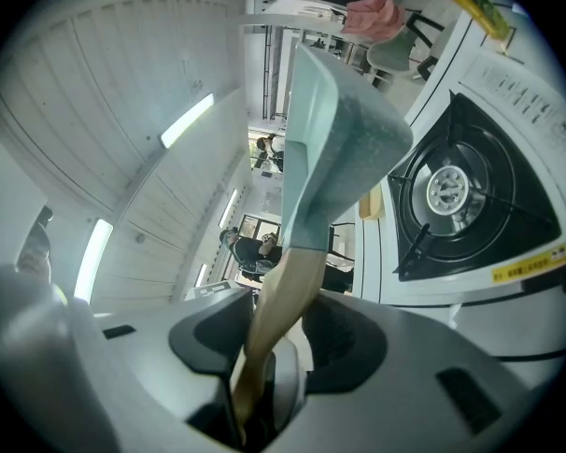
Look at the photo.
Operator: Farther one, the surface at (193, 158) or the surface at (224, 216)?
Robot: The surface at (224, 216).
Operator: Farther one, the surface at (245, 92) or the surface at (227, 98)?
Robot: The surface at (245, 92).
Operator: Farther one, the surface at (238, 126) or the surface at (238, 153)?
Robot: The surface at (238, 153).
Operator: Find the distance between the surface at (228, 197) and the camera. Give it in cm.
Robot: 383 cm.
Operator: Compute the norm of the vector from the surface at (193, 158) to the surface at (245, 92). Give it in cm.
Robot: 239 cm.
